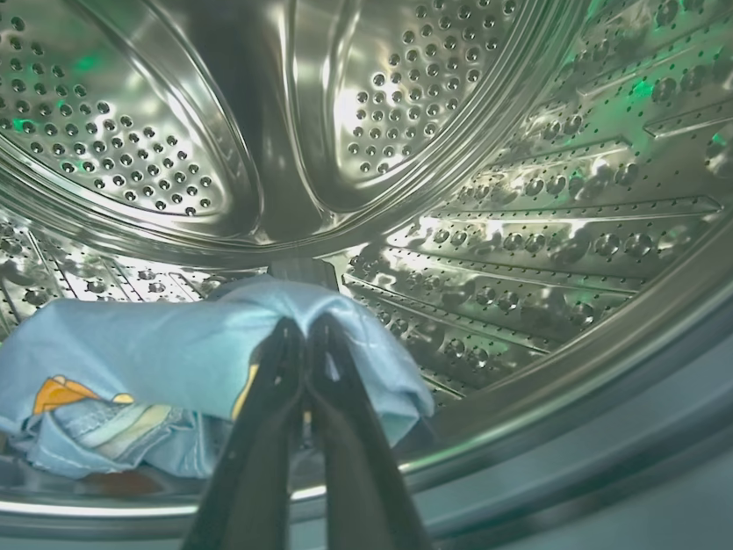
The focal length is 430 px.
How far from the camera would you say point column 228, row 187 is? 0.344 m.
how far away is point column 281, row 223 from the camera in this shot 0.368 m.
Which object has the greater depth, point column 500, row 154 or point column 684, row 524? Point column 500, row 154.
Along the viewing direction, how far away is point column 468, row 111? 0.315 m.
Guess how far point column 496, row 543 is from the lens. 0.125 m.
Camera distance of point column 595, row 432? 0.125 m.
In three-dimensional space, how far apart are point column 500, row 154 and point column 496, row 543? 0.253 m.
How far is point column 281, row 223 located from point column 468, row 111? 0.171 m.
